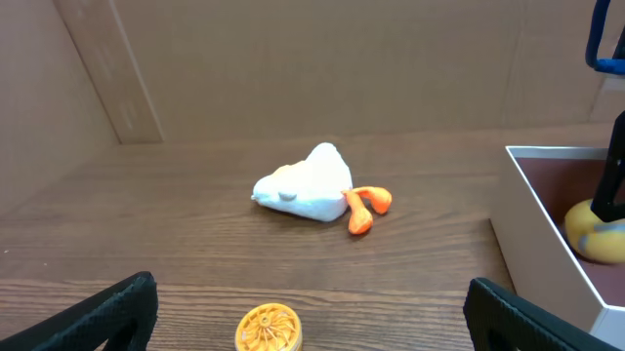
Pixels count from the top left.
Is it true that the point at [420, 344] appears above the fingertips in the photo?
no

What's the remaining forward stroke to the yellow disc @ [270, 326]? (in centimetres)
10

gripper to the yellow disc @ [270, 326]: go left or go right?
left

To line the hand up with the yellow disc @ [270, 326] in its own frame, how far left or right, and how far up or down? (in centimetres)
left: 3, down: 14

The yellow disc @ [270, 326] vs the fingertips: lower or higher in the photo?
lower

